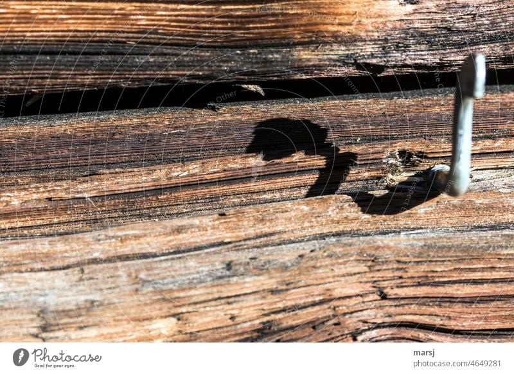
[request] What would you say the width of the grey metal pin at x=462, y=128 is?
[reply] 6 mm
